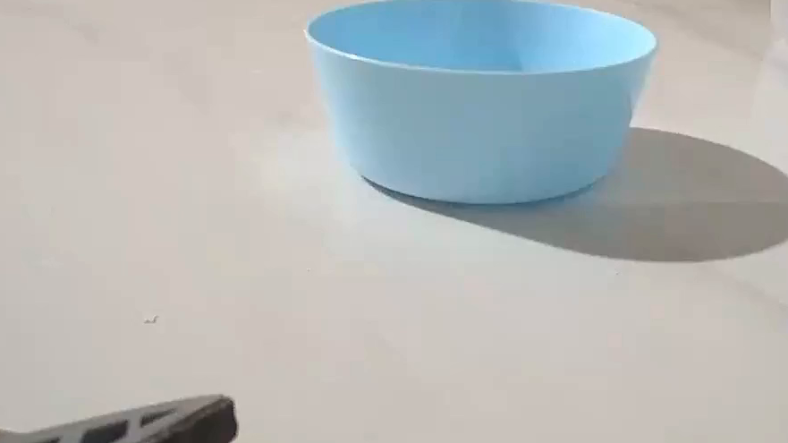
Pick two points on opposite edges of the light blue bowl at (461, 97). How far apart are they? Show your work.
Physical span ≈ 9.8 cm
Edges: (325, 100), (636, 100)
Span in pixels = 636 - 325 = 311 px
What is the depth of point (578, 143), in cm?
27.1
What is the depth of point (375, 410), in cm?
17.6
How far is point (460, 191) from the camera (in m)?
0.27
